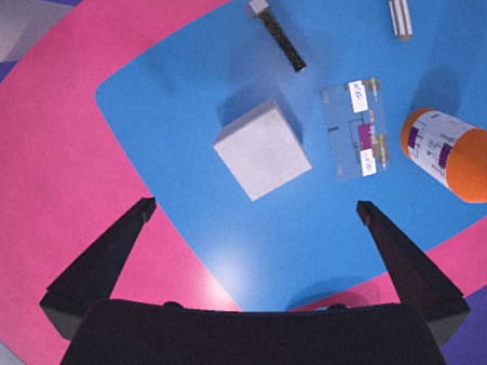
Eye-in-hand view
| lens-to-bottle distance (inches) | 5.5 |
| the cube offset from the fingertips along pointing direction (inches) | 2.4 |
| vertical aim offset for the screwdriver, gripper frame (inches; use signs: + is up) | +4.5 |
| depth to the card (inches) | 8.8 |
